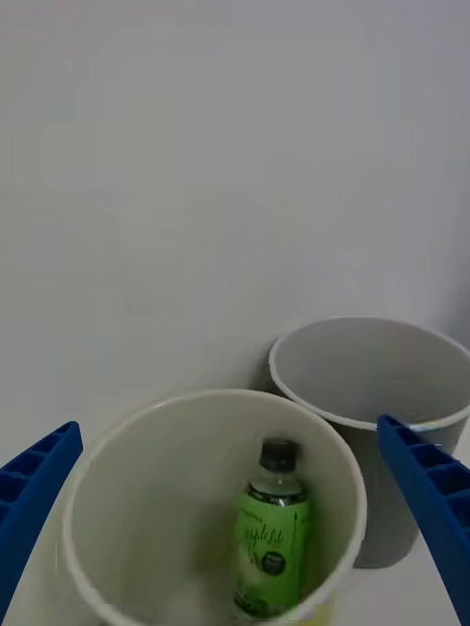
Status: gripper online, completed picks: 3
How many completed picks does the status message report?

3 picks

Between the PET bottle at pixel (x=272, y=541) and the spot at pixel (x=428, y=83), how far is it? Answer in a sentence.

That's roughly 55.3 centimeters.

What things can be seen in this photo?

Two round open containers, a bottle with a green label, and two blue gripper fingers are in view against a pale wall.

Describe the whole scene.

Two round, open-topped containers stand close together on a pale surface in front of a plain wall. The nearer one is off-white and holds a bottle with a green label and a dark cap, while the grey one behind it looks empty from this angle. Blue gripper fingers reach in from the left and right edges.

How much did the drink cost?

The photo doesn't show a price, so I can't tell what it cost.

